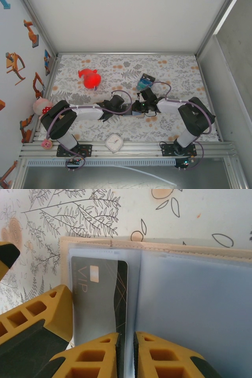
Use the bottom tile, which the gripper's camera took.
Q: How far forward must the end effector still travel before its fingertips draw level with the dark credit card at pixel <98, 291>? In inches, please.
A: Around 1.0 inches.
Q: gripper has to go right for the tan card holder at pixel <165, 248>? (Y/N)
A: Y.
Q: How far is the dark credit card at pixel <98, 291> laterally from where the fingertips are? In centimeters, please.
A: 2.0 centimeters to the left.
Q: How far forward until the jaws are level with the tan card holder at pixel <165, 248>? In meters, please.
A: Around 0.017 meters.
